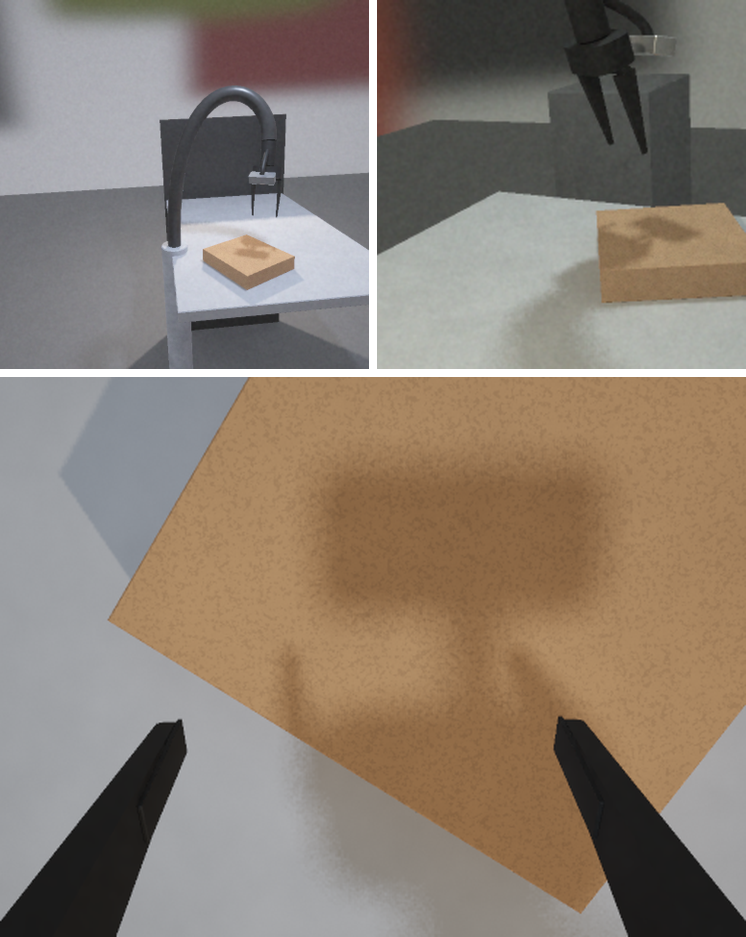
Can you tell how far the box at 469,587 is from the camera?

Looks like 22 cm.

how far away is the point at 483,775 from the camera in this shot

I'd say 23 cm.

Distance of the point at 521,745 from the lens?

Estimated at 23 cm.

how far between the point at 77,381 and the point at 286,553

11 cm

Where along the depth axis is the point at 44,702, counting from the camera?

Somewhere near 27 cm.

